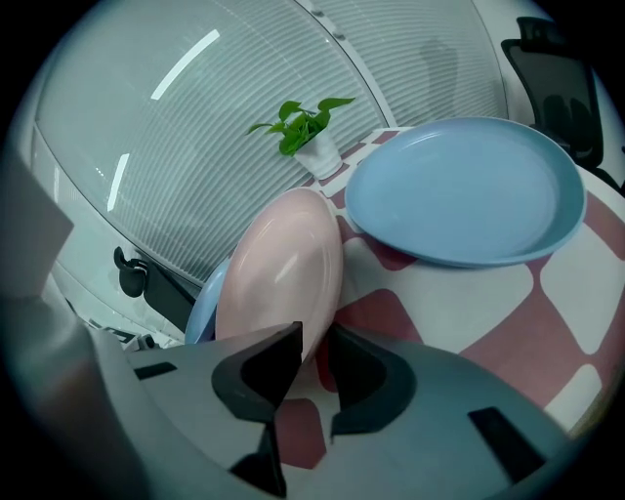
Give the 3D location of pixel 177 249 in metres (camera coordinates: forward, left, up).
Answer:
(0.528, 0.620, 0.000)

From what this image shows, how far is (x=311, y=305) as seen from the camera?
0.145 metres

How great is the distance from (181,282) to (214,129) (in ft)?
2.306

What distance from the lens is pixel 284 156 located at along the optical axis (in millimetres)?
428

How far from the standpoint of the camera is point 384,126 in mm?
395

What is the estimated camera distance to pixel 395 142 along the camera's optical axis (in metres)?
0.182

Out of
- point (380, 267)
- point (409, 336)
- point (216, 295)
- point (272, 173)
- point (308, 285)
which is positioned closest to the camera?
point (409, 336)

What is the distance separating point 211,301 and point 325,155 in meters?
0.499

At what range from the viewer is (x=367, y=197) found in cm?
16.4

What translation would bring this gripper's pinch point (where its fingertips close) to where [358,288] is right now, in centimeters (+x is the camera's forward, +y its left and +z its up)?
(2.5, -4.9, 1.7)

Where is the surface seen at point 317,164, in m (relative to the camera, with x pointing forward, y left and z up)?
(0.318, -0.009, 0.199)

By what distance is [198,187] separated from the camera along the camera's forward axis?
1.363ft

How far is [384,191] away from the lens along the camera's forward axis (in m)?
0.164

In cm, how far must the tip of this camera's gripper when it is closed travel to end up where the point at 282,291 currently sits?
8.5

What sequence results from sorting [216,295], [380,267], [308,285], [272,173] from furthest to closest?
[272,173], [216,295], [308,285], [380,267]

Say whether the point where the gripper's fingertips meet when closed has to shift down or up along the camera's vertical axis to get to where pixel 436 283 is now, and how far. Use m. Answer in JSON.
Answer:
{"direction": "up", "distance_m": 0.027}

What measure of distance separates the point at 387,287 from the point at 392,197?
104mm

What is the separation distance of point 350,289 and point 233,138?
525 mm

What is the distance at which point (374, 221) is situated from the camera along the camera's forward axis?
13.8 centimetres

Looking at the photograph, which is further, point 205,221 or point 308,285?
point 205,221

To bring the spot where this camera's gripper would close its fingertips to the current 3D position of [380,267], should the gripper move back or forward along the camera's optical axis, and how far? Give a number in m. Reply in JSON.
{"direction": "forward", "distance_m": 0.023}

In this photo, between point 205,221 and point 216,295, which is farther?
point 205,221

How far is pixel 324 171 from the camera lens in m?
0.334

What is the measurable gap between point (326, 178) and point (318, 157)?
0.199 feet

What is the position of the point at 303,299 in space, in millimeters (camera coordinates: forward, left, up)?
(154, 12, -54)

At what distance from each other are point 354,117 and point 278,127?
11.43 inches

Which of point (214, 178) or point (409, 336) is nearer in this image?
point (409, 336)
